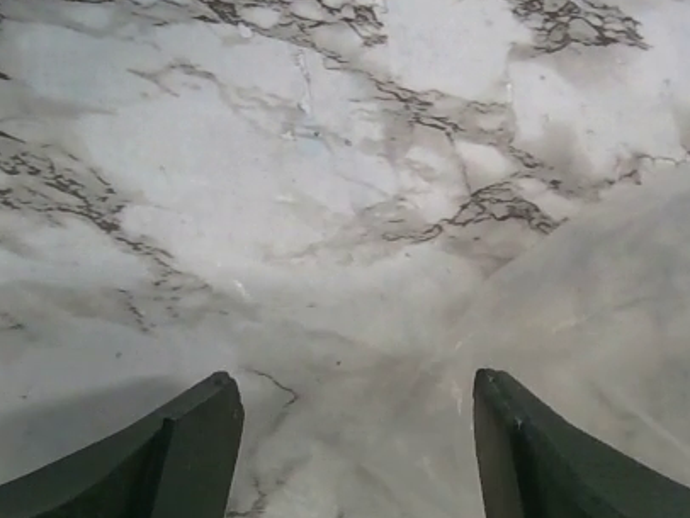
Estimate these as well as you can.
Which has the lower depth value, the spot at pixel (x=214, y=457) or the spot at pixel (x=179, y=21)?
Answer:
spot at pixel (x=214, y=457)
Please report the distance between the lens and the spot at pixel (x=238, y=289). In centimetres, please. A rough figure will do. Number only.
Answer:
17
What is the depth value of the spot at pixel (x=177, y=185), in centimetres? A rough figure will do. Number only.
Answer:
16
